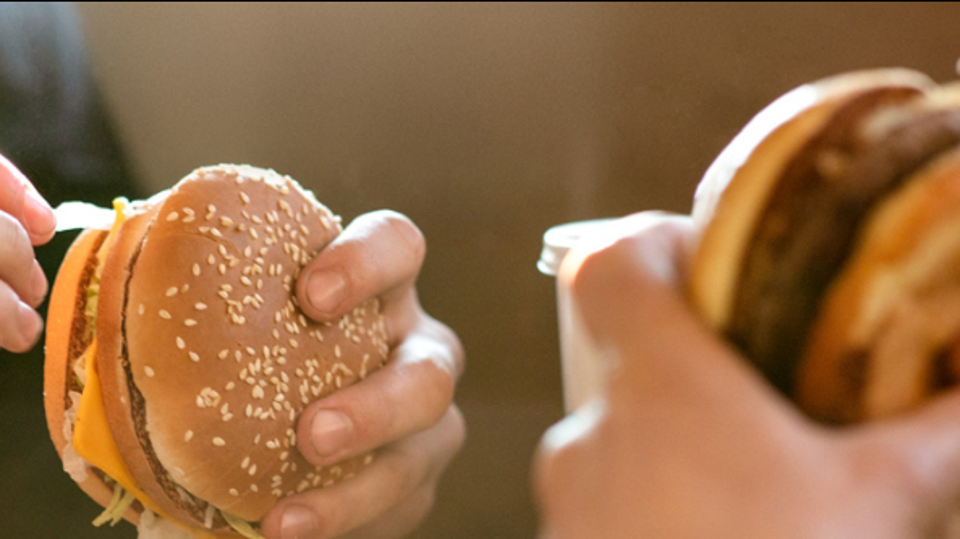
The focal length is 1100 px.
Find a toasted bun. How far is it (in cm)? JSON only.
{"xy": [224, 343], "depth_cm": 34.3}
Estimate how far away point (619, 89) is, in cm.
60.0
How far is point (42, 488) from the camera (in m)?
0.374
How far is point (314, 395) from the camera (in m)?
0.379
